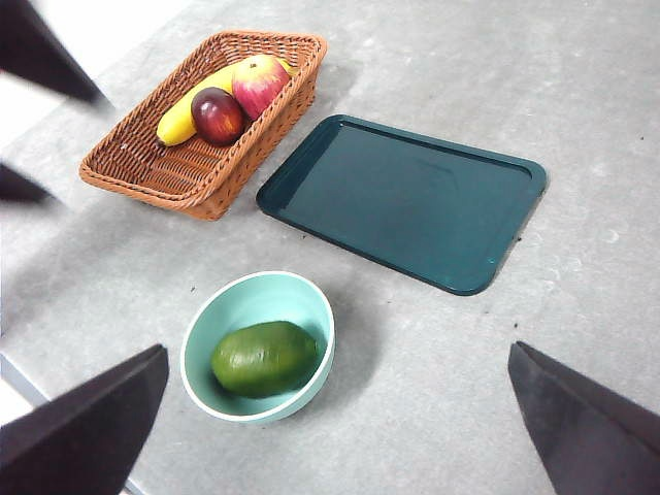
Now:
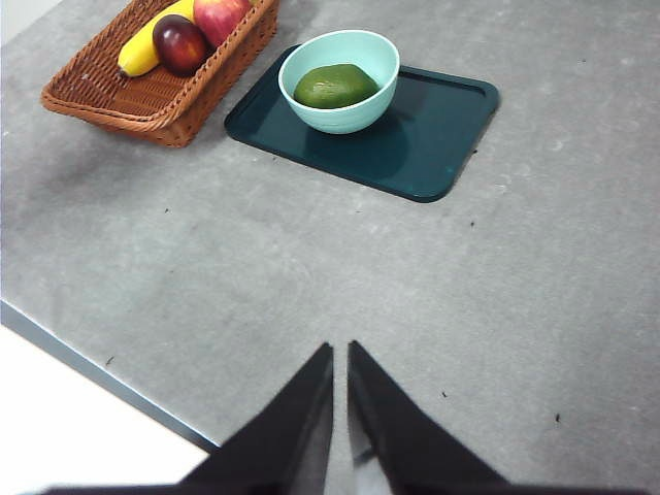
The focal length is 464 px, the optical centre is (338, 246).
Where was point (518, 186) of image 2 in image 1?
[568, 283]
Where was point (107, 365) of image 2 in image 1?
hidden
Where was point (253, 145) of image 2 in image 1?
[284, 221]
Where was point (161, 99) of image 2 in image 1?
[196, 169]
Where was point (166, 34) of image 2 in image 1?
[204, 107]
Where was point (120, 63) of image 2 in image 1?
[158, 133]
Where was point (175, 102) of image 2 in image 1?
[207, 181]
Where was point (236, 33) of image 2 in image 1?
[272, 108]
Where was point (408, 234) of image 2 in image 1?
[443, 333]
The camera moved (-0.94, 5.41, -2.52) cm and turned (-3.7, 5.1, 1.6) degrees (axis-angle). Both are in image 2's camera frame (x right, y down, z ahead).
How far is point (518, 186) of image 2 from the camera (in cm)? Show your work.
Same point in image 1: (568, 283)
Lens distortion: small
With the camera's turn undone = (568, 283) rotated by (3.7, -5.1, -1.6) degrees = (519, 246)
Disparity in y = 246 - 186 = 60 px
Pixels from centre = 246 - 246 = 0 px
Depth = (focal length * move down - pixels from centre * move ahead) / disparity = (464 * 5.41 - 0 * (-2.52)) / 60 = (2510.24 - 0) / 60 = 2510.24 / 60 = 41.8 cm
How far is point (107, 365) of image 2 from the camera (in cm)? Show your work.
Same point in image 1: hidden, so can't triangulate
Depth by eye ≈ 39.2 cm
